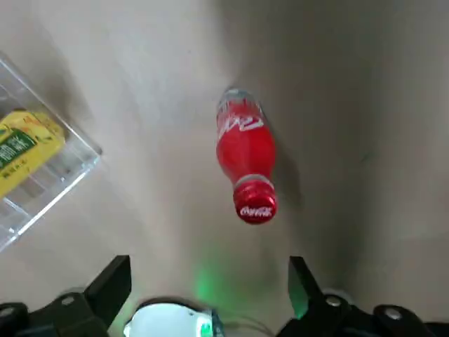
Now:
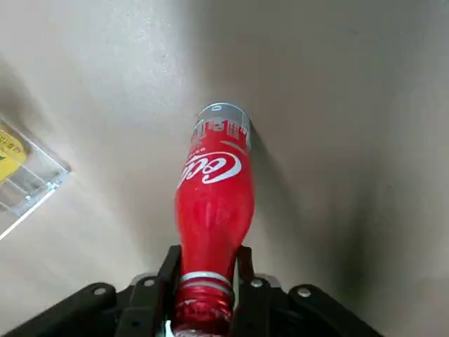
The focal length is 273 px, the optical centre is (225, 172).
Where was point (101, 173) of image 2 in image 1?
[129, 155]
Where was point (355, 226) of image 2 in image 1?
[344, 195]
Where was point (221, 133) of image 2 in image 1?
[242, 105]
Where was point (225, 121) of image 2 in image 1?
[244, 99]
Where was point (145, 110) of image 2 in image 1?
[174, 96]
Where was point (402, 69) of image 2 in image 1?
[371, 59]
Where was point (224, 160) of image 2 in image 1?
[251, 118]
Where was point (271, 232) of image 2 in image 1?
hidden
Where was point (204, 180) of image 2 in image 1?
[241, 129]
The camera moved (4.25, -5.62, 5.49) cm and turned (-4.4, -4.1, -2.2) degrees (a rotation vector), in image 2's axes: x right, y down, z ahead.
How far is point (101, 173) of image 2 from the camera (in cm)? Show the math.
In image 1: (129, 155)
Lens distortion: small
Corrected for the turn = (129, 155) rotated by (4.4, 4.1, 2.2) degrees = (151, 131)
Disparity in x = 151 − 101 = 50 px
Pixels from centre = 151 − 225 = -74 px
Depth = (focal length × move right − pixels from centre × move ahead) ÷ disparity = (273 × 4.25 − (-74) × 5.49) ÷ 50 = (1160.25 − (-406.26)) ÷ 50 = 1566.51 ÷ 50 = 31.3 cm
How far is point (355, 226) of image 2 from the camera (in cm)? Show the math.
In image 1: (344, 195)
Lens distortion: small
Corrected for the turn = (344, 195) rotated by (4.4, 4.1, 2.2) degrees = (367, 179)
Disparity in y = 179 − 226 = -47 px
Pixels from centre = 179 − 172 = 7 px
Depth = (focal length × move down − pixels from centre × move ahead) ÷ disparity = (273 × (-5.62) − 7 × 5.49) ÷ (-47) = (-1534.26 − 38.43) ÷ (-47) = -1572.69 ÷ (-47) = 33.5 cm
